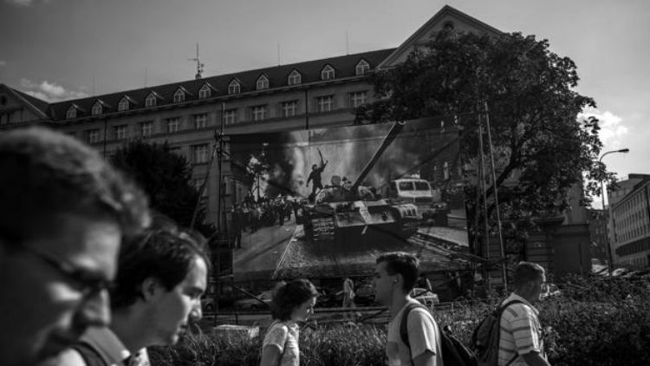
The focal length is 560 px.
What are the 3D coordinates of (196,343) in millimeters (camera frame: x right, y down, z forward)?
(-1771, 2201, 7715)

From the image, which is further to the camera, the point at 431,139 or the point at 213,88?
the point at 213,88

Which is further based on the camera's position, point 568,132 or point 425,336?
point 568,132

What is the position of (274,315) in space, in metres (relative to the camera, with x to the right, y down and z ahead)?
(-0.40, 1.05, 4.44)

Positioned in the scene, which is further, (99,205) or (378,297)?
(378,297)

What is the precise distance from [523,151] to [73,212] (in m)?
24.7

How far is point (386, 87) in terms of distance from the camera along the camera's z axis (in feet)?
84.0

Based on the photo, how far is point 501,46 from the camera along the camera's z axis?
74.5 feet

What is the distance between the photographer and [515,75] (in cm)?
2242

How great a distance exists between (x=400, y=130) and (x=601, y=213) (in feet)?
56.9

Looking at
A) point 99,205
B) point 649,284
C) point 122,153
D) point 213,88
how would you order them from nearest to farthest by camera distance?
point 99,205
point 649,284
point 122,153
point 213,88

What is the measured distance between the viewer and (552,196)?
77.2ft

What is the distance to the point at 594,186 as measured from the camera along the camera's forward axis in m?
23.4

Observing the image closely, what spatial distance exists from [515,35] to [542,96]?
2.83m

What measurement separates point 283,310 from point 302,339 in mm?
3249

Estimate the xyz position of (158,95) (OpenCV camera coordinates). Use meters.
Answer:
(-16.62, -8.68, 55.84)

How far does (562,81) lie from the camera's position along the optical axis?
2261 cm

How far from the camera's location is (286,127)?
47.9 m

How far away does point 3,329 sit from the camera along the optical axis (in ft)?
2.27

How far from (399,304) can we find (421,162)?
991 centimetres

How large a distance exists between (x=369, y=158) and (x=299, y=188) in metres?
1.85

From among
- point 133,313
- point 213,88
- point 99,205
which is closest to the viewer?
point 99,205

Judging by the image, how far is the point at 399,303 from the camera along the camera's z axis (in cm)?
381
